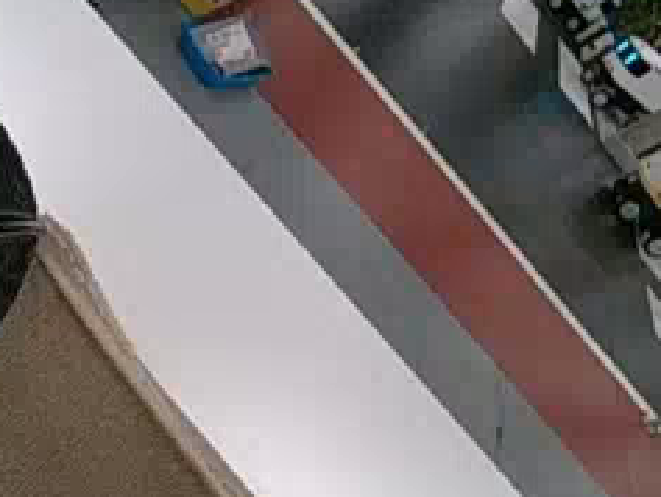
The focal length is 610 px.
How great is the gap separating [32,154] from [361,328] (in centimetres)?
24.6

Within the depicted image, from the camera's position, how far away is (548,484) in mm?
2304

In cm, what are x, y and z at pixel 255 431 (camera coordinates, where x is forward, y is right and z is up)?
(32.6, -4.1, -9.8)

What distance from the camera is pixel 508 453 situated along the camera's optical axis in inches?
86.90

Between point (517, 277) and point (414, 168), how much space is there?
0.75 meters

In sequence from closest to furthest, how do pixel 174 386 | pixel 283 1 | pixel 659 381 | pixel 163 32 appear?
pixel 174 386 → pixel 163 32 → pixel 283 1 → pixel 659 381

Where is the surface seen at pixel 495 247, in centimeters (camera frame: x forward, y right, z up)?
(299.5, 75.7, 1.0)

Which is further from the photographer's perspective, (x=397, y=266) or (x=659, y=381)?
(x=659, y=381)

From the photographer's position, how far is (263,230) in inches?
15.93

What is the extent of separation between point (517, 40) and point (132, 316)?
6.19 meters

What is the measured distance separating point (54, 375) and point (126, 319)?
5.9 centimetres

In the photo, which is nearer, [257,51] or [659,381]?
[257,51]

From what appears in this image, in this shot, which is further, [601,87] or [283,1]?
[601,87]

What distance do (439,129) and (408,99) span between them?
0.812ft

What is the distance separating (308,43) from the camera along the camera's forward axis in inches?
102.68

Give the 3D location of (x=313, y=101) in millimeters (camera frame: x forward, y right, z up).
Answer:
(2384, -72, 579)

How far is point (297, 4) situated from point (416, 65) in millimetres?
1005

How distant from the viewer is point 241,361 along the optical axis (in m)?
0.34

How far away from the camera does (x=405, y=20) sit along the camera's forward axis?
12.389 feet

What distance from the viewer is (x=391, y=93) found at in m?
3.04

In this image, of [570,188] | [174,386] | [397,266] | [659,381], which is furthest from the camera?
[570,188]

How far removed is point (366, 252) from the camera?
6.999 ft

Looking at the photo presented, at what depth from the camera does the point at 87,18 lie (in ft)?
1.22
